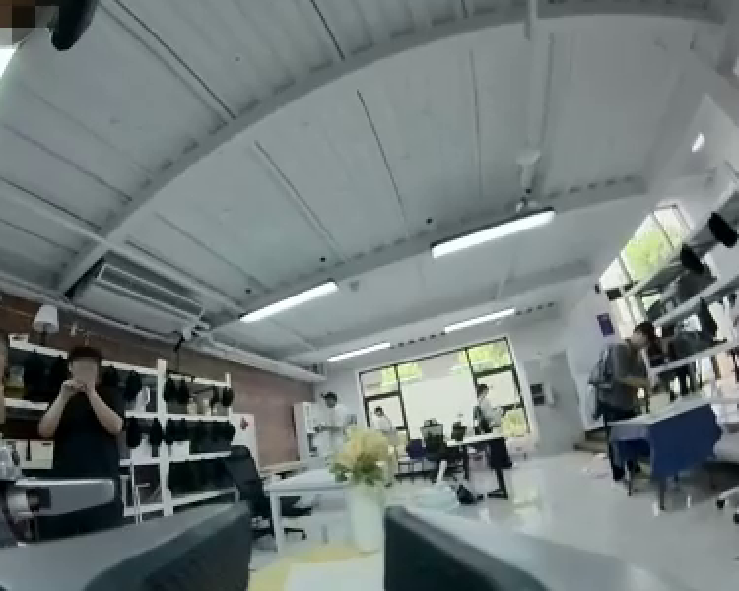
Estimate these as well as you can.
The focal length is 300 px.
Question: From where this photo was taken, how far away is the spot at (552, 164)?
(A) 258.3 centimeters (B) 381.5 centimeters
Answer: (A)

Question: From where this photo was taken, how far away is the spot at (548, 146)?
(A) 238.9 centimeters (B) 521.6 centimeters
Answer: (A)

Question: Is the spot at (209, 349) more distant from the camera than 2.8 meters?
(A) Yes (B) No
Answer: (A)

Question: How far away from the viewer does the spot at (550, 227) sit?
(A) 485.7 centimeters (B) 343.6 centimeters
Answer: (B)

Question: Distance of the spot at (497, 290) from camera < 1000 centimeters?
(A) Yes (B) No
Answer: (A)

